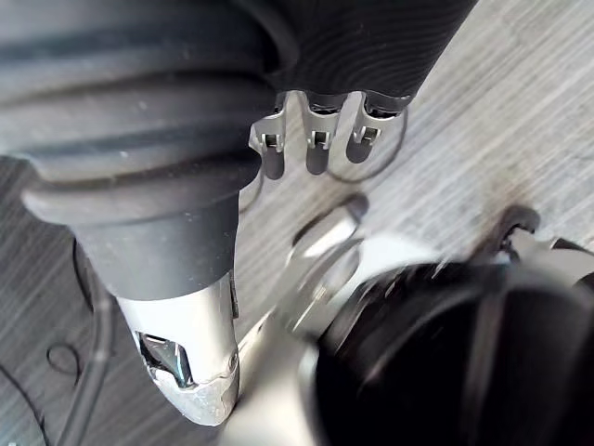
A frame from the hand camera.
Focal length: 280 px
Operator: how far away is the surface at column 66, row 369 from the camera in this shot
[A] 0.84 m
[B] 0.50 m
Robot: [A]
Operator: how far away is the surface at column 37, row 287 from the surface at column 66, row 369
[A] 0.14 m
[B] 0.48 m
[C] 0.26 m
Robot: [C]
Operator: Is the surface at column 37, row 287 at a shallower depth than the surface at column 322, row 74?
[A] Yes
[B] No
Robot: [B]
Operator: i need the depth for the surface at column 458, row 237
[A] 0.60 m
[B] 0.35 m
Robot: [A]
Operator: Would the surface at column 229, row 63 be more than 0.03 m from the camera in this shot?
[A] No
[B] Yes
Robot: [B]
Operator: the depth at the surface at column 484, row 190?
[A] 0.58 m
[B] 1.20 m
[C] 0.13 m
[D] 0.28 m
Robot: [A]
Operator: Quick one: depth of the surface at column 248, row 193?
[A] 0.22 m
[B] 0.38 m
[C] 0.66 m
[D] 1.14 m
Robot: [C]
